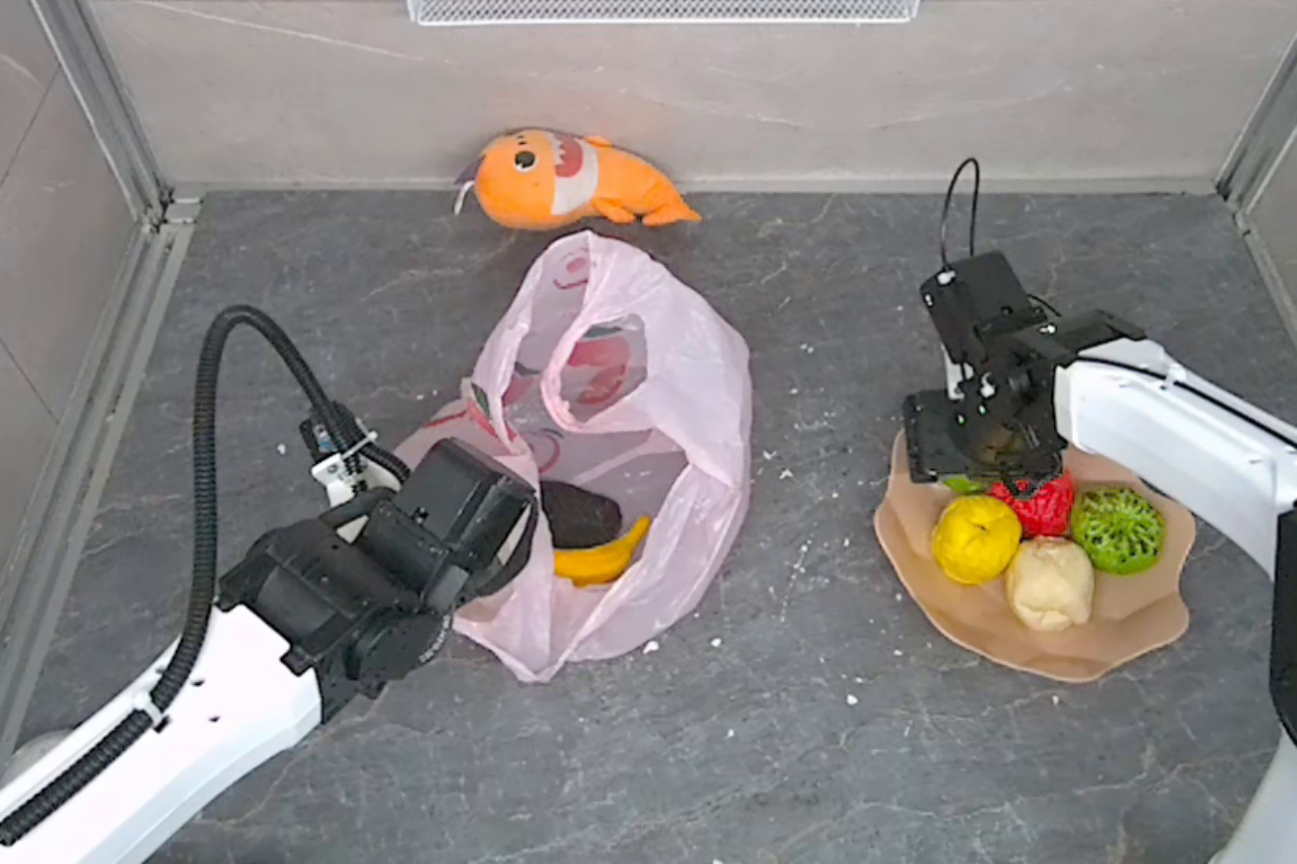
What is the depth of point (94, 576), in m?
0.96
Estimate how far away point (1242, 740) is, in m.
0.87
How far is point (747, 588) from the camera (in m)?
0.94
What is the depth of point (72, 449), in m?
1.09
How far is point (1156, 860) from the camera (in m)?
0.82
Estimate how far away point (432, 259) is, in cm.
117.5
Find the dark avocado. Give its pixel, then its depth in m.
(576, 516), 0.933 m
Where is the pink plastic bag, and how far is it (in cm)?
(628, 397), 84.0 cm
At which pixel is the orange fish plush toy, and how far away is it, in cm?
(529, 181), 112.1 cm
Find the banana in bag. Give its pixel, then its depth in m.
(585, 562), 0.935 m
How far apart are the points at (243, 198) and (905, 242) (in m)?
0.71
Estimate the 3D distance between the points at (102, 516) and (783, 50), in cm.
76.0
